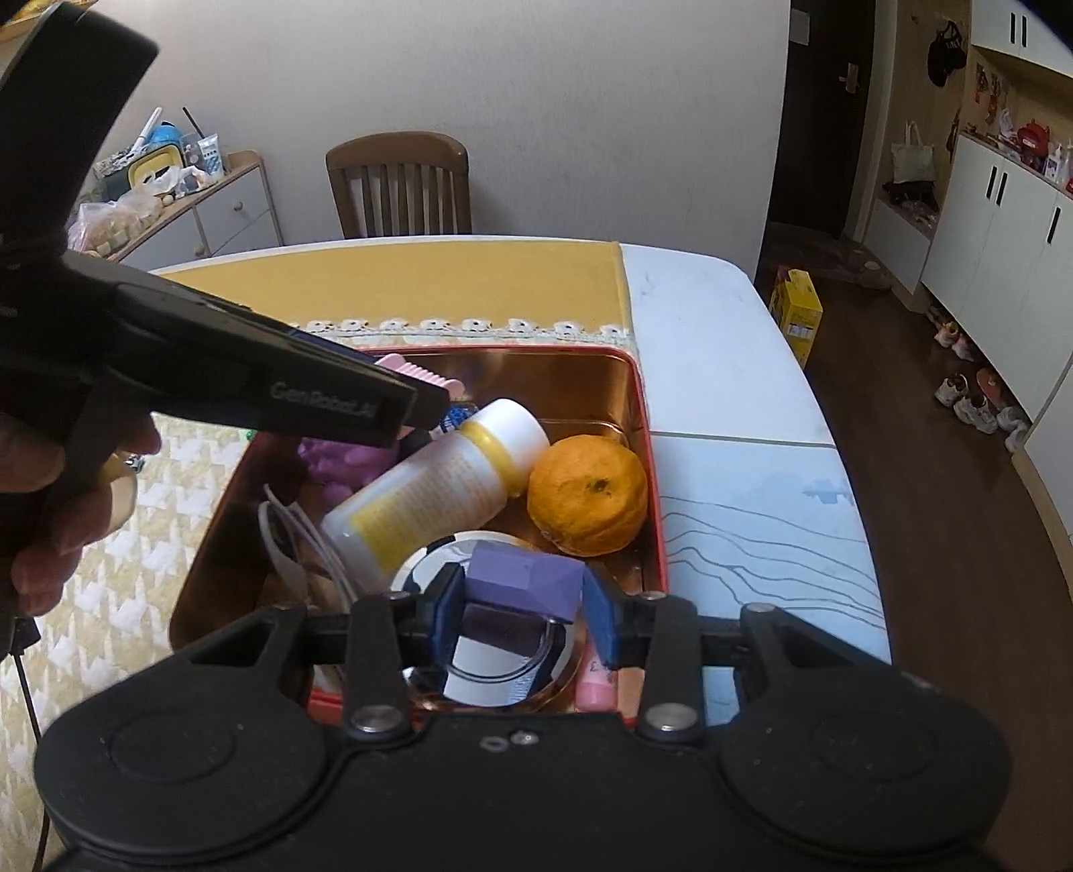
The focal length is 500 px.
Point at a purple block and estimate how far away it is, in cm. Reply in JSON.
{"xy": [508, 576], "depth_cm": 13.8}
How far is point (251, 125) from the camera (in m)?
0.942
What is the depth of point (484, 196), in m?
1.105
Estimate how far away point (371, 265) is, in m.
0.471
